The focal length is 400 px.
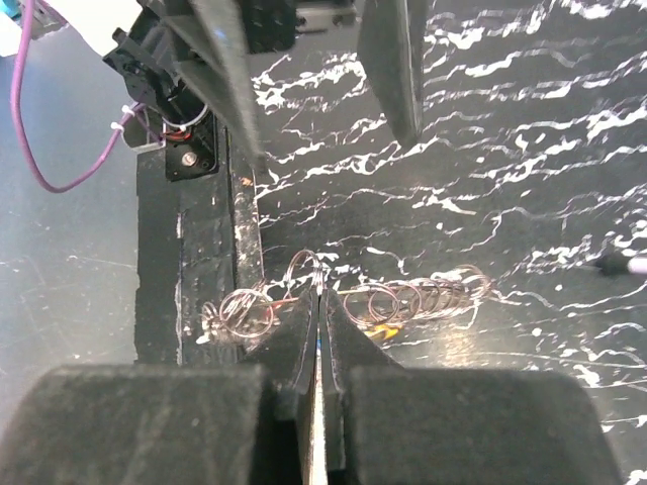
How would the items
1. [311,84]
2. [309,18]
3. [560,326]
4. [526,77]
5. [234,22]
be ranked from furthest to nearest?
1. [311,84]
2. [526,77]
3. [560,326]
4. [309,18]
5. [234,22]

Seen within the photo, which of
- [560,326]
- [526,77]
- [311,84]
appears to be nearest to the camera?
[560,326]

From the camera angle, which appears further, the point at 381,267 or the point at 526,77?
the point at 526,77

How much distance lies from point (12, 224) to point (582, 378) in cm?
69.1

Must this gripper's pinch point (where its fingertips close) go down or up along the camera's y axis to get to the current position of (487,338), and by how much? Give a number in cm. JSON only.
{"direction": "down", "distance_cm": 6.7}

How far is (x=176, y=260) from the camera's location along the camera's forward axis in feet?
1.52

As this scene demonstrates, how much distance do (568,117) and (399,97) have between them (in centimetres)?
36.2

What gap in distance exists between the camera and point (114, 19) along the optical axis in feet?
1.23

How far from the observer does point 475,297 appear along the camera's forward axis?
38.6 cm

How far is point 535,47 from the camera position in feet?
1.53

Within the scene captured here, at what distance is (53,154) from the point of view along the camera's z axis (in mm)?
559

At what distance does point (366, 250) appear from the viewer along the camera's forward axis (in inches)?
16.66

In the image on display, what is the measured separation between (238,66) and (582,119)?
1.407 feet

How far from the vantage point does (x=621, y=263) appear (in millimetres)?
351

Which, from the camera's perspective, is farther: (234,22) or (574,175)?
(574,175)

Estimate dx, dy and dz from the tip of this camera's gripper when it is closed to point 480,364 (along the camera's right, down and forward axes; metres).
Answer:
(0.147, 0.089, 0.216)

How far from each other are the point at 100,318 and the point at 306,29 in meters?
0.41

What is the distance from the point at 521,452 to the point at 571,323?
400 mm

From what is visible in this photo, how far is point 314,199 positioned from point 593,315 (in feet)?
0.98

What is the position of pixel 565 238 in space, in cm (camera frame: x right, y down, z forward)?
(23.9, -0.8, 38.9)

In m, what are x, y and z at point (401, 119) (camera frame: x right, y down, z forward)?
(0.034, -0.055, 0.171)

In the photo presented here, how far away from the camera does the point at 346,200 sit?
1.467 feet

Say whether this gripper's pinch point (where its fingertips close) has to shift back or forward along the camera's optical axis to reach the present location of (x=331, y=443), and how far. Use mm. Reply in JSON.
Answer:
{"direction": "back", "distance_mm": 96}

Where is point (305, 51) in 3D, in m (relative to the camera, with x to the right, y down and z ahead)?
(-0.025, -0.265, 0.534)

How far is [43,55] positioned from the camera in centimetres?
63.9

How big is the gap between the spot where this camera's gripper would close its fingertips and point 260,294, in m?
0.29
